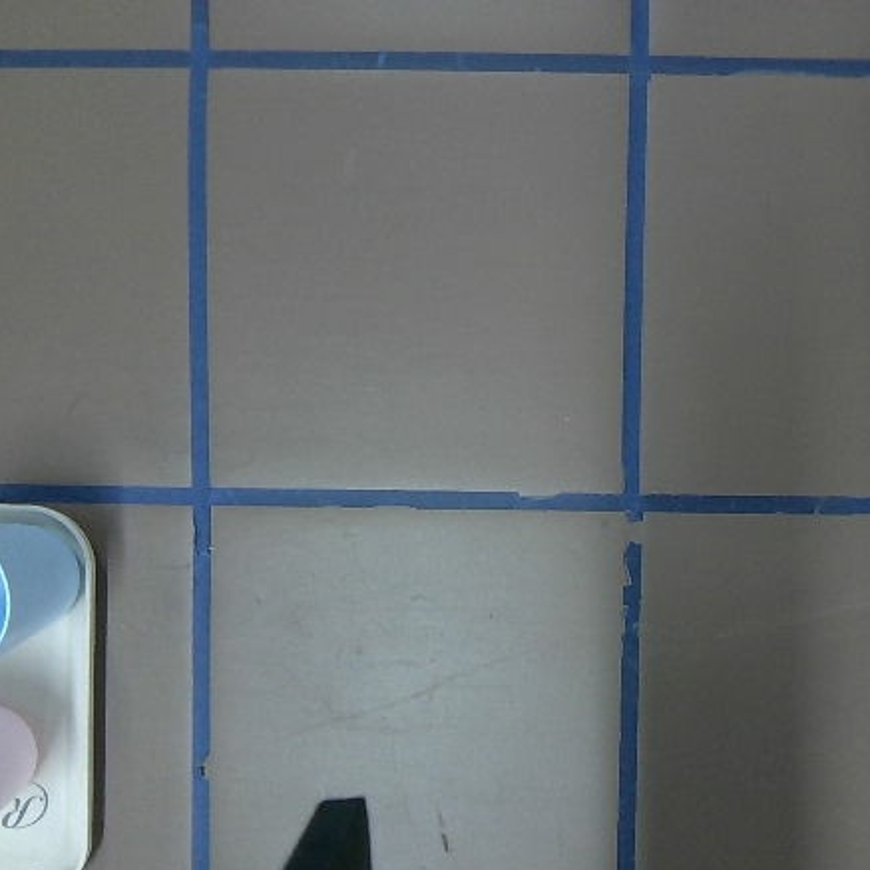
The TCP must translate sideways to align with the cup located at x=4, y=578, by 28.1 cm to the left.
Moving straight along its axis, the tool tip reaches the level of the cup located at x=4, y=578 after 26.7 cm.
